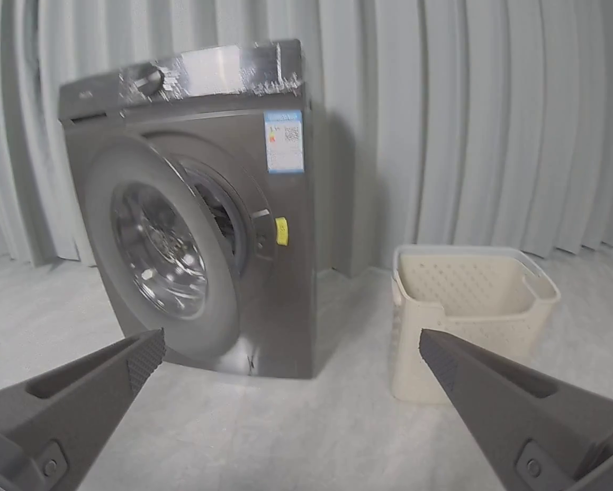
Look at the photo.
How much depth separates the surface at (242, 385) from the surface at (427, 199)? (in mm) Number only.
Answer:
350
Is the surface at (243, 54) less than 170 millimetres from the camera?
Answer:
No.
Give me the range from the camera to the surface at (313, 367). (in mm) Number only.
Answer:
760
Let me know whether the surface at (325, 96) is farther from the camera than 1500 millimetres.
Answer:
No.
